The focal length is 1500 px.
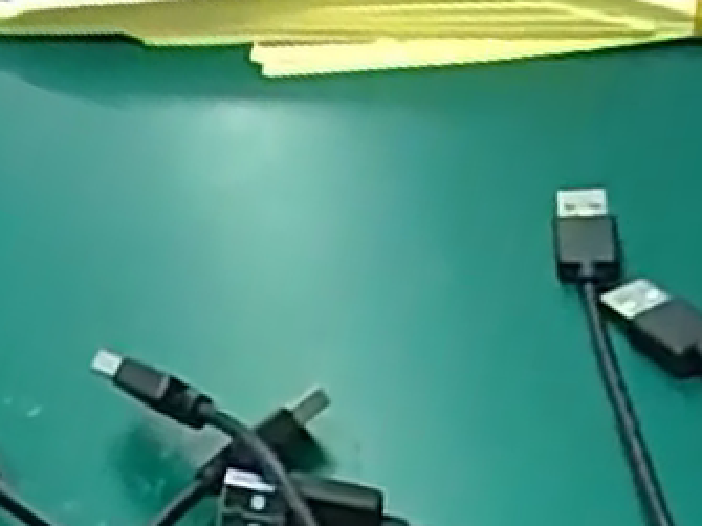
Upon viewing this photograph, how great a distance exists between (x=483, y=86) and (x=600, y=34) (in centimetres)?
3.7

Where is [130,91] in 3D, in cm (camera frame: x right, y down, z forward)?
(-6.5, -5.0, 43.7)

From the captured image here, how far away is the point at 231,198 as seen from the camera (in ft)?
1.551

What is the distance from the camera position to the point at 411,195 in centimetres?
46.3

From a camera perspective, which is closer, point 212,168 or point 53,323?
point 212,168

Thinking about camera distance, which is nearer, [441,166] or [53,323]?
[441,166]

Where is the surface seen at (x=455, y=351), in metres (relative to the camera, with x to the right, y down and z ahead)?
(0.036, 0.030, 0.518)

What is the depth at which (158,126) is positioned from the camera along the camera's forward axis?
1.458 feet

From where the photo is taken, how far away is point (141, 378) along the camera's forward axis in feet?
0.958

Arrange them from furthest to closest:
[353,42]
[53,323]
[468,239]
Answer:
1. [53,323]
2. [468,239]
3. [353,42]

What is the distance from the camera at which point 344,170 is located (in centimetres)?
45.3

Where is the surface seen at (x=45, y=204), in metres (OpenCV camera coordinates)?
(-0.104, -0.020, 0.507)

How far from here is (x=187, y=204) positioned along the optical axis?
18.91 inches

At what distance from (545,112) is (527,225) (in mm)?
44

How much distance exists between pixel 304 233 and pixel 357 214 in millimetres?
20

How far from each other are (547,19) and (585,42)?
0.046ft

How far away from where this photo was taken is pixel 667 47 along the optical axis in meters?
0.425

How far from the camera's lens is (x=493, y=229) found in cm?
47.2

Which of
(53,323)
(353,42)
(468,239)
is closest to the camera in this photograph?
(353,42)

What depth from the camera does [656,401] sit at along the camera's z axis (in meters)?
0.311

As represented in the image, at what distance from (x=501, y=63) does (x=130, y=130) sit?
11.2 centimetres

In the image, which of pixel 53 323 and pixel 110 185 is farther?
pixel 53 323

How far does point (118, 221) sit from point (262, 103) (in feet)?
0.303
